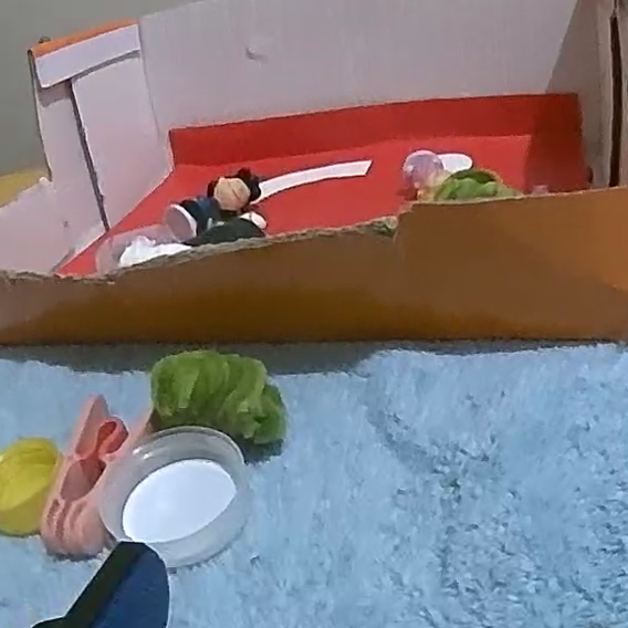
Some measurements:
- I'm curious how wide the green pom-pom at [195, 389] is.
- 2.1 cm
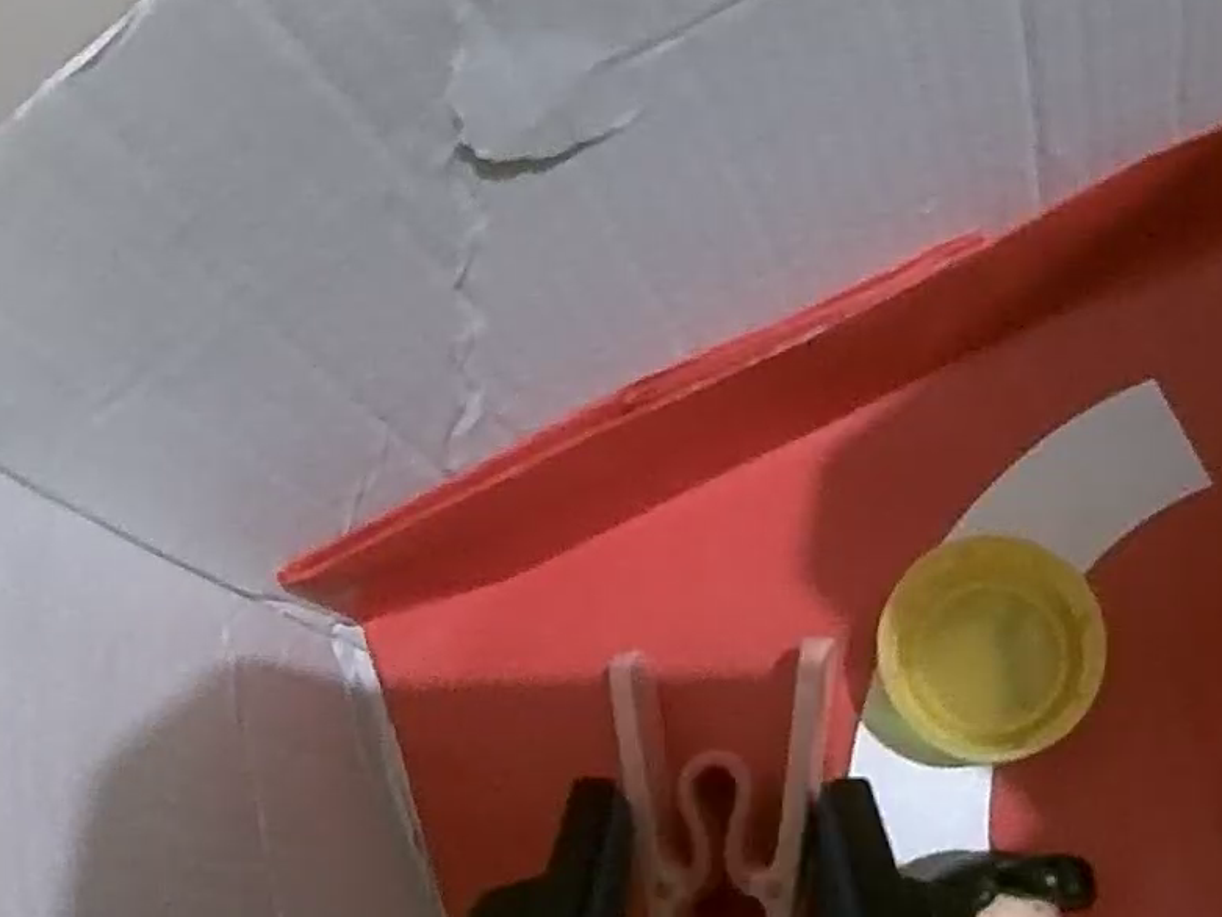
- I'm curious how wide the yellow cap is.
- 3.0 cm
